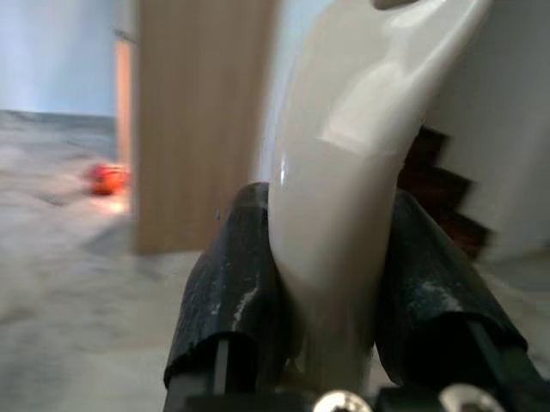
When you look at this picture and think about how far things are from the camera, which would you say is nearer, the spot at (326, 372) or the spot at (116, 358)? Tell me briefly. -> I'd say the spot at (326, 372).
Tell me the distance from the viewpoint to the spot at (381, 241). A rough figure will do. Tell me briefly. -> 0.06 m or so.
The spot at (107, 344) — depth? A rough figure will do. Tell me briefly. -> Around 0.96 m.
What's the camera's distance to the spot at (529, 367)? A rough figure will do. Tell me briefly. -> Its depth is about 0.07 m.
Note to self: check how much farther the spot at (4, 301) is from the camera than the spot at (314, 336). A rough figure will do. Tell me briefly. -> About 0.96 m.
Estimate the real-world distance between the spot at (107, 344) and the spot at (529, 367). A rough figure will do. Tell me briefly. -> My estimate is 1.09 m.
Estimate the true distance between the spot at (4, 301) and the spot at (381, 241). A rough figure will do. Tell me briefly. -> Just about 1.30 m.
